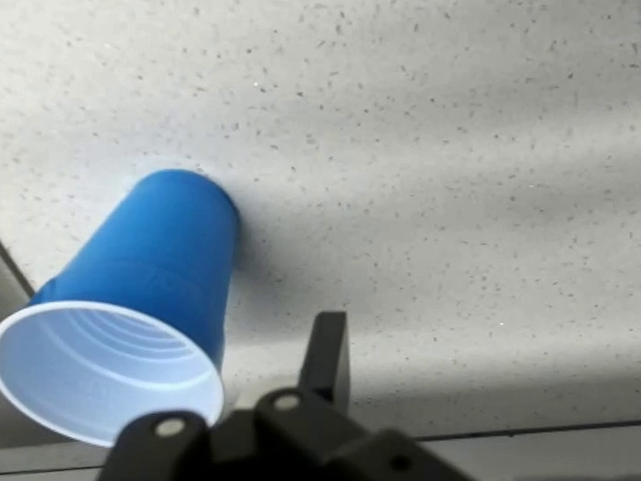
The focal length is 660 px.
the point at x=450, y=65 observed depth (inches): 12
depth of the point at x=626, y=73 (inches): 11
depth of the point at x=237, y=221 (inches): 14
camera depth of the point at x=32, y=113 (inches): 14
depth order the point at x=490, y=354 vs the point at x=619, y=177 - farther: point at x=490, y=354
lens-to-point at x=311, y=223 distance (inches): 14
the point at x=237, y=221 ↔ the point at x=619, y=177 distance (inches): 8
